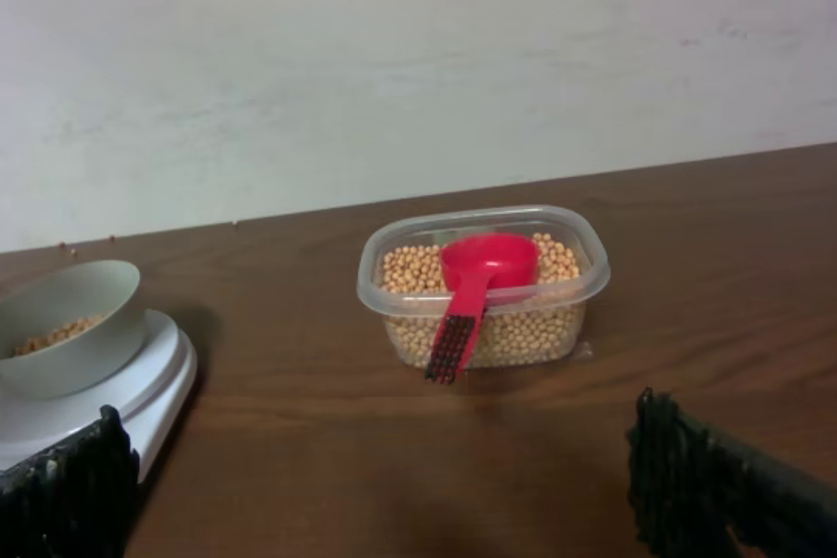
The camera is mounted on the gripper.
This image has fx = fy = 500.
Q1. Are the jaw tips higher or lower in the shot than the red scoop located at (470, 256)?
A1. lower

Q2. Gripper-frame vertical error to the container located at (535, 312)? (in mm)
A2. 77 down

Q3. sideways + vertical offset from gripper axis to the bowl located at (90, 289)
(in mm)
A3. 227 left; 105 down

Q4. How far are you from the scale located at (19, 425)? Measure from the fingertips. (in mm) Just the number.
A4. 325

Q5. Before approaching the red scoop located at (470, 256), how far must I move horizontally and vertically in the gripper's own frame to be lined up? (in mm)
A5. 68 right; 62 down

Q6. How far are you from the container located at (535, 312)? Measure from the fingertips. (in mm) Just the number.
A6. 237

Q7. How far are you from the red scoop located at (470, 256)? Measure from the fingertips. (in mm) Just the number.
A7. 269

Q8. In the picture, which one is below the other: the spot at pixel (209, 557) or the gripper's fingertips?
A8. the spot at pixel (209, 557)

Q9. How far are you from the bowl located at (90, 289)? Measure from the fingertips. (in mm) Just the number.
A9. 382

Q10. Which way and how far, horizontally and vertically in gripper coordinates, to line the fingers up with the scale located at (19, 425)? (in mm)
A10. 227 left; 150 down

